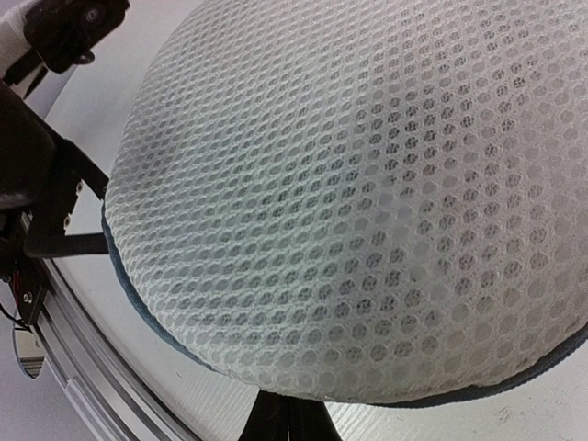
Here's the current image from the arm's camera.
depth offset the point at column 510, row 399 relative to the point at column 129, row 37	-21.9 centimeters
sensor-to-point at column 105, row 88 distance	34.3 centimeters
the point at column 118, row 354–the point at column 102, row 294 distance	6.0 centimeters
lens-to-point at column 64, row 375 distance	24.6 centimeters
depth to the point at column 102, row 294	26.2 centimeters
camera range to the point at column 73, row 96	37.5 centimeters
